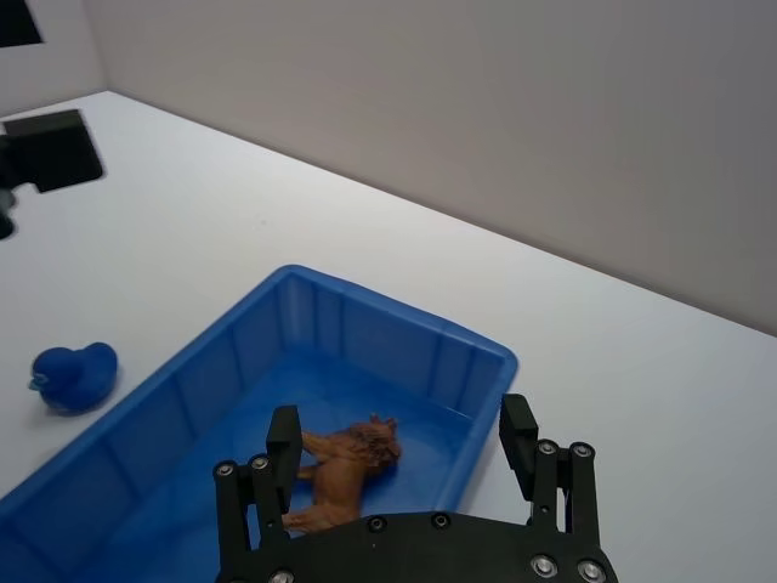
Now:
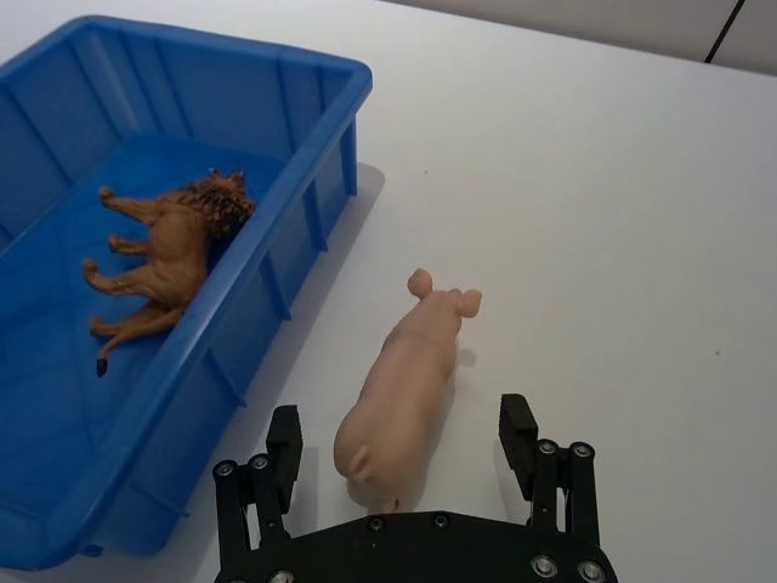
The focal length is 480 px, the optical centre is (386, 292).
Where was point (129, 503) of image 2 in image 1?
out of view
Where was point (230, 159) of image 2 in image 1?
[373, 385]
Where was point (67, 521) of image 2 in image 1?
out of view
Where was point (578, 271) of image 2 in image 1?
[683, 563]
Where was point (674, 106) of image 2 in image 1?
[763, 383]
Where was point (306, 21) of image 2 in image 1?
[433, 244]
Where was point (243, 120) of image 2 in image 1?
[393, 360]
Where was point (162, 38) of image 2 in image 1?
[347, 295]
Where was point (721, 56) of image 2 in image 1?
out of view
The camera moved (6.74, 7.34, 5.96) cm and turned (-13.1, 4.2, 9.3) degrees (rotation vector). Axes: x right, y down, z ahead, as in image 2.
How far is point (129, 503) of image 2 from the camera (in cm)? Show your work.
Match in image 1: out of view, so can't triangulate
Estimated depth ≈ 14.2 cm
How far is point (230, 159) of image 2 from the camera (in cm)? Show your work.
Match in image 1: (373, 385)
Lens distortion: small
With the camera's turn undone = (373, 385) rotated by (13.1, -4.2, -9.3) degrees = (344, 278)
Shift in y = 278 − 159 = 119 px
Pixels from centre = 278 − 292 = -14 px
Depth = (focal length × move down − pixels from centre × move ahead) / shift = (480 × 7.34 − (-14) × 5.96) / 119 = (3523.2 − (-83.44)) / 119 = 3606.64 / 119 = 30.3 cm
